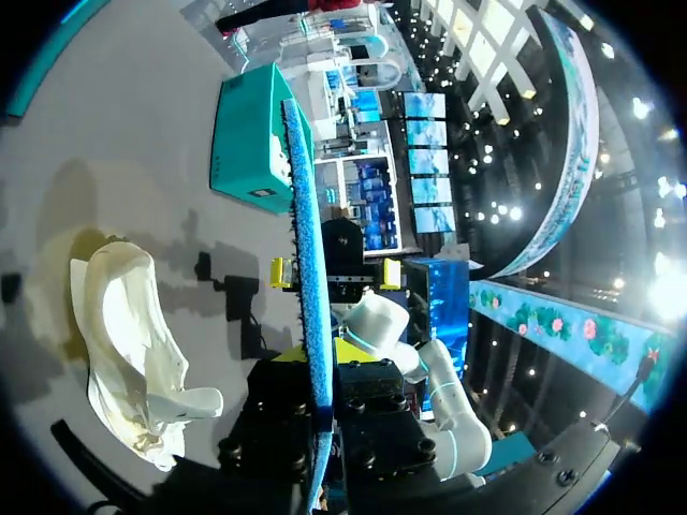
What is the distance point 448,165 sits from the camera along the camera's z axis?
6.134m

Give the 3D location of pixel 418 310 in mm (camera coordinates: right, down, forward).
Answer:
(1065, 703, 2778)

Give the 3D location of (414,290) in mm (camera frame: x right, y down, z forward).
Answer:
(1014, 432, 2799)

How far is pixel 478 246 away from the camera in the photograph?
5.699 metres

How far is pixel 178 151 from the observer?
291 millimetres

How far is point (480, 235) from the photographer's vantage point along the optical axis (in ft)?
18.288

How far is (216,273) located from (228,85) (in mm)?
441

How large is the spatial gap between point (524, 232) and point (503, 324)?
7.042ft

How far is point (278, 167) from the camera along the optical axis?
1.692 feet

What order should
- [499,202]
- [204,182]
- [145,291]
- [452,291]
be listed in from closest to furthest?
[145,291] → [204,182] → [452,291] → [499,202]

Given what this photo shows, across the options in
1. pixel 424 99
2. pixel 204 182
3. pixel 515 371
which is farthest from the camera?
pixel 424 99

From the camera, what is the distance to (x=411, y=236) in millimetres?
6628

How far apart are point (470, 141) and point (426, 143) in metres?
1.448

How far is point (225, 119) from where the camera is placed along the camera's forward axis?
1.247 feet

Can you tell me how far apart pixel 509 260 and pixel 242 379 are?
5.547 metres

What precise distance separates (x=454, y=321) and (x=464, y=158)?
5.778 m

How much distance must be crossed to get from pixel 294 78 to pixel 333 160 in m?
2.917

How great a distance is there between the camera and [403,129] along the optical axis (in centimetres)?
614.3

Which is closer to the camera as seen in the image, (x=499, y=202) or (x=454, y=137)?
(x=499, y=202)

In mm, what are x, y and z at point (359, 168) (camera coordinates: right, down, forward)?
(692, -2690, 6581)

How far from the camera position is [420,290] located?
267.8 cm

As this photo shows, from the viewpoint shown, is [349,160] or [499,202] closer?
[499,202]

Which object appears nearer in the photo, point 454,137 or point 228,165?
point 228,165
